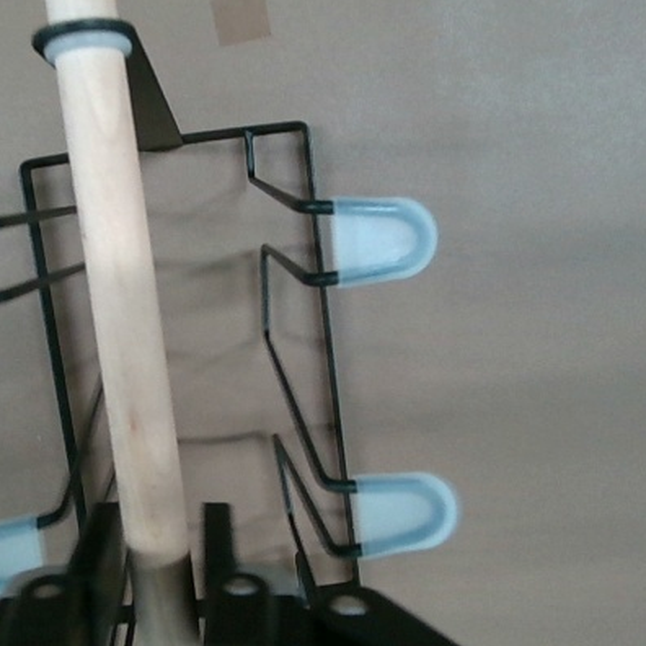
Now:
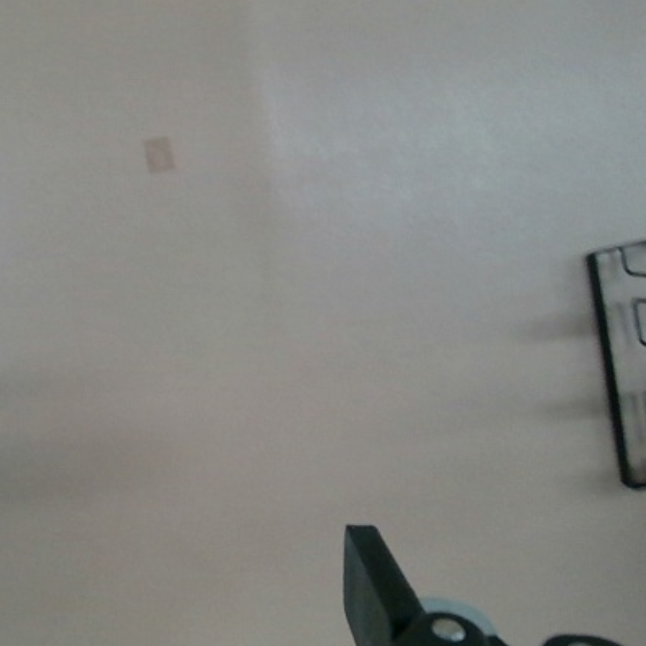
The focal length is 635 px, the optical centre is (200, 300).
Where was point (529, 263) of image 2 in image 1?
out of view
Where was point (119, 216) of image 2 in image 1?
hidden
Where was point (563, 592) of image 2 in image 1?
out of view
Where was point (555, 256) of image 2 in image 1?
out of view
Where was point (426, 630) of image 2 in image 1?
on the gripper
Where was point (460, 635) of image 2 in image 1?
on the gripper
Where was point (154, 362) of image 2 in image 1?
[230, 416]
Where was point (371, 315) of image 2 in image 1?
out of view
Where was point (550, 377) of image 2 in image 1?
out of view
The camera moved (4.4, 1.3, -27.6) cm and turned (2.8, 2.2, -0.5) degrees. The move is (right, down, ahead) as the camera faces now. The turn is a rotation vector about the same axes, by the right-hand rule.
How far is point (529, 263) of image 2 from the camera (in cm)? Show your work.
Same point in image 1: out of view, so can't triangulate
Depth by eye ≈ 56.8 cm
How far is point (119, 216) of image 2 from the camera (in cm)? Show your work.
Same point in image 1: hidden, so can't triangulate
Depth by eye ≈ 56.5 cm
